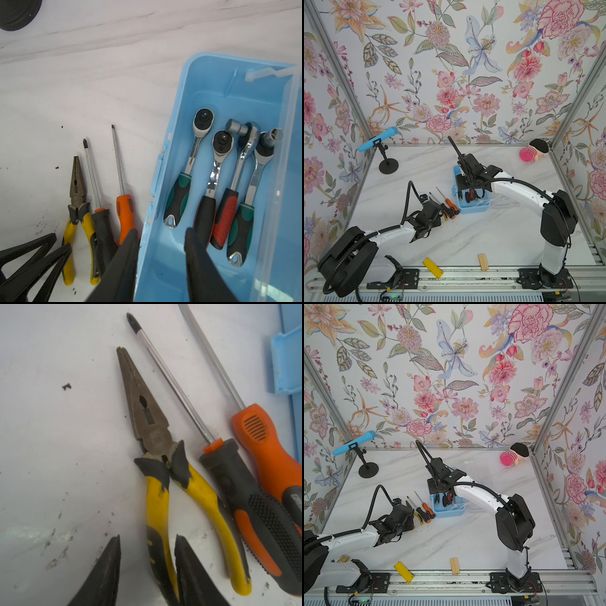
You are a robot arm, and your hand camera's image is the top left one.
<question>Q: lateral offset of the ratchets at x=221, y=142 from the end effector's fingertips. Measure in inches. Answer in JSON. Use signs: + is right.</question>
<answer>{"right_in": 3.2}</answer>
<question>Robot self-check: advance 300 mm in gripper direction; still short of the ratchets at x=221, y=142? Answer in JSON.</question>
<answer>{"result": false}</answer>
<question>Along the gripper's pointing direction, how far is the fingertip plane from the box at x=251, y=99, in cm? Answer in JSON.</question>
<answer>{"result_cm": 17.0}</answer>
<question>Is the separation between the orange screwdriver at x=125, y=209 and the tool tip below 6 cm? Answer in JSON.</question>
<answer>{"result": false}</answer>
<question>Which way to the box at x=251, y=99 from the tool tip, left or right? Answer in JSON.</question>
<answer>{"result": "right"}</answer>
